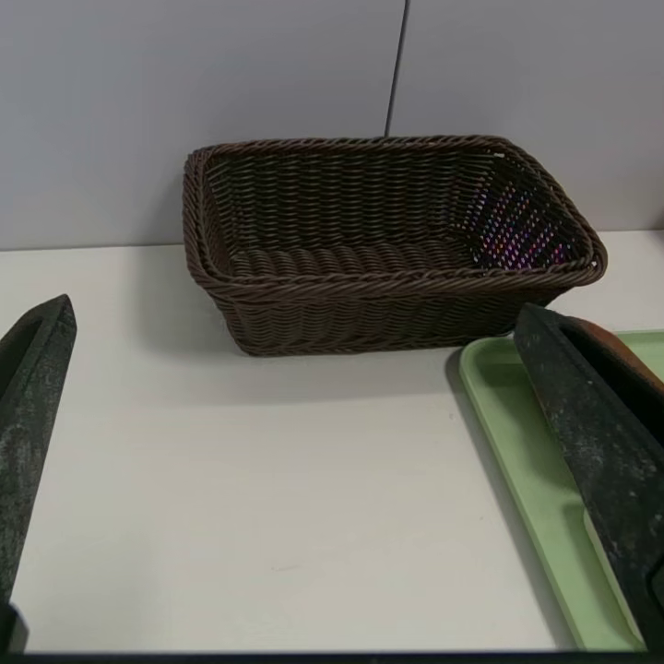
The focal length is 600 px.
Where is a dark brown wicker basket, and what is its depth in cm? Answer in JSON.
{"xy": [387, 241], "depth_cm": 58.0}
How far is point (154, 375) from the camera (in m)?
0.468
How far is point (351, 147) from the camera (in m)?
0.524
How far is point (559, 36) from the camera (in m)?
0.482
